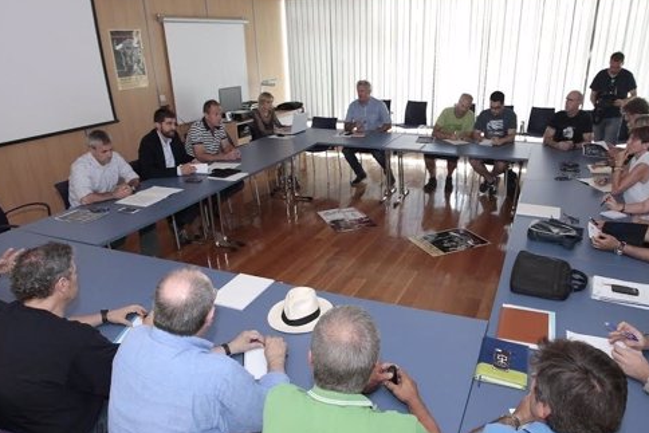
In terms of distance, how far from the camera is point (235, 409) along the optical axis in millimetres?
1571

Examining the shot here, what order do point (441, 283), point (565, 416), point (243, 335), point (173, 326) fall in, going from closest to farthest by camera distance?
point (565, 416) → point (173, 326) → point (243, 335) → point (441, 283)

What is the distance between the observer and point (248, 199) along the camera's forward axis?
6.87 meters

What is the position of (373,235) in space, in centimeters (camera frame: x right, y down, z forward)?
(56, 21, 543)

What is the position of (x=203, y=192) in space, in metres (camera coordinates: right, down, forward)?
(-1.06, -0.21, 4.36)

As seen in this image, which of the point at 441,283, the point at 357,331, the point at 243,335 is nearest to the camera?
the point at 357,331

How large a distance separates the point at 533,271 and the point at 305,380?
1315 mm

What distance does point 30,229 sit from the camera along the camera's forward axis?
358cm

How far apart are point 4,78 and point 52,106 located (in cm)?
55

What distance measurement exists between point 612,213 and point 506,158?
6.09 feet

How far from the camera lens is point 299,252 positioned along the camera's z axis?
5075mm

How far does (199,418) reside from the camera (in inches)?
59.9

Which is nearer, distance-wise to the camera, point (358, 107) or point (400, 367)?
point (400, 367)

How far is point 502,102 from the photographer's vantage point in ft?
20.0

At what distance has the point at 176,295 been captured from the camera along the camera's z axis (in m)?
1.68

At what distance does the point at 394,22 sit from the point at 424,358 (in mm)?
7699

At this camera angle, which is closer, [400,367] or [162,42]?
[400,367]

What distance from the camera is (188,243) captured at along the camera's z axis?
17.9ft

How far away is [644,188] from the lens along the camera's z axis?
3596mm

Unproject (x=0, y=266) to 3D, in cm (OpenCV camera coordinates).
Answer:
(-179, 28, 282)

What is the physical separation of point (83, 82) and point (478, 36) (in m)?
5.96

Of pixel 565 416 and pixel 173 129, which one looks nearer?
pixel 565 416

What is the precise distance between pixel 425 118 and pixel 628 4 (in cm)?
343
